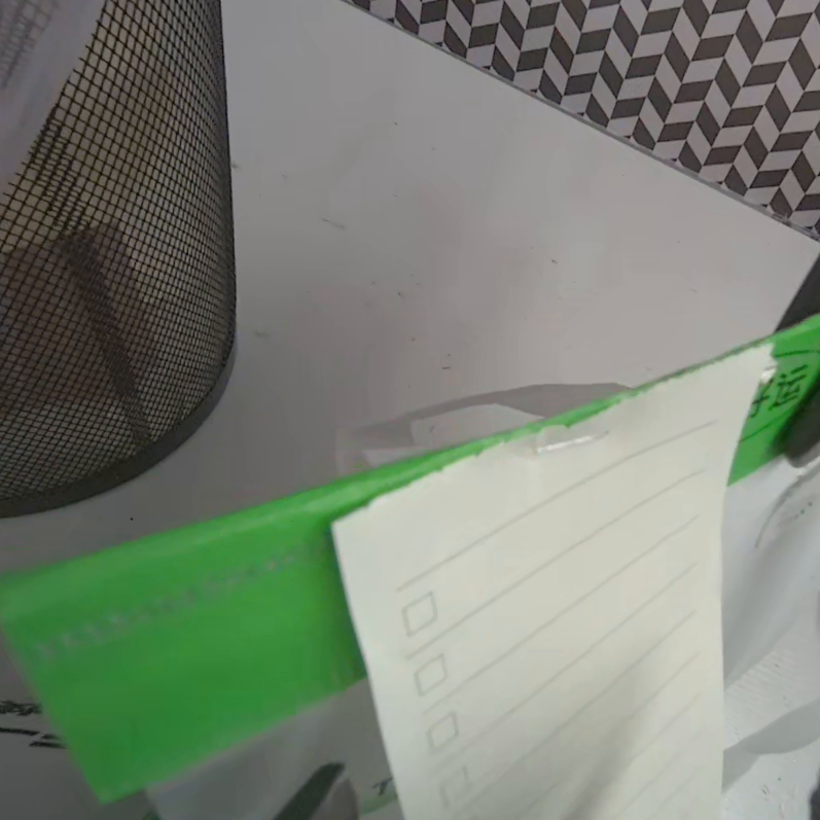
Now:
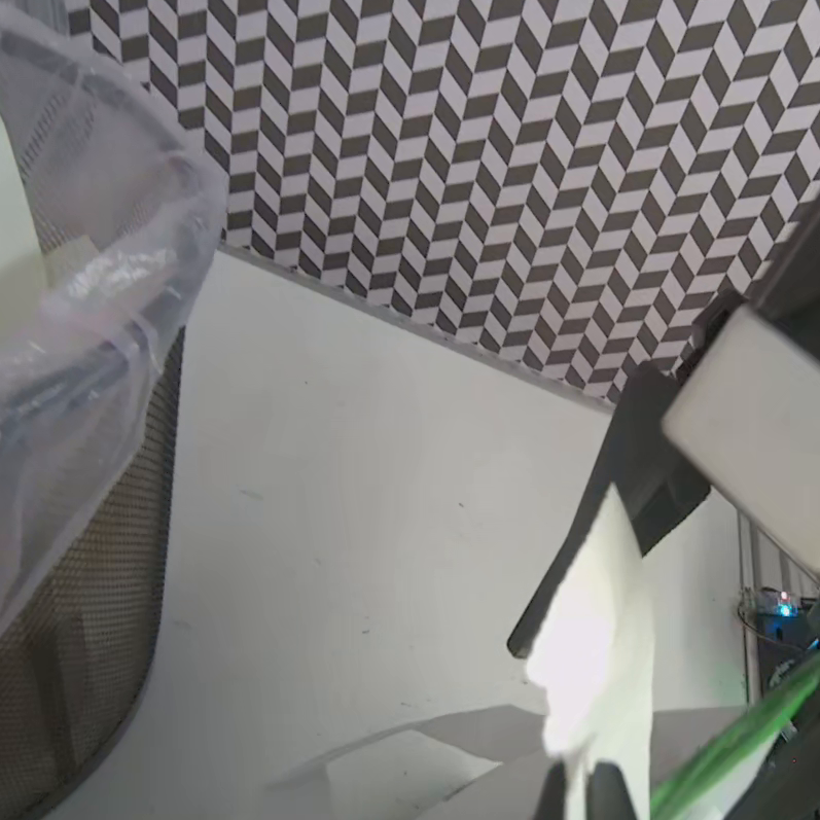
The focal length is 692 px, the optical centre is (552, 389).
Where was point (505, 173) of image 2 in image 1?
out of view
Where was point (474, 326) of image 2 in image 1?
[582, 91]
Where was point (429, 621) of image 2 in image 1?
[514, 368]
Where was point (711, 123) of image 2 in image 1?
out of view
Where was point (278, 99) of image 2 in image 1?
out of view
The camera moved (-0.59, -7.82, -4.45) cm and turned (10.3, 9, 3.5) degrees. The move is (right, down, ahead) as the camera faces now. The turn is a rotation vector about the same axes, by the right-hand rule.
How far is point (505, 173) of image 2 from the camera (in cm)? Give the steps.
Match in image 1: out of view, so can't triangulate
Estimated depth ~ 63.4 cm
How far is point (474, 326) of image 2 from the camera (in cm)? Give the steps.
Match in image 1: (582, 91)
Lens distortion: small, but non-square pixels can throw off triangulation
Estimated depth ~ 74.3 cm
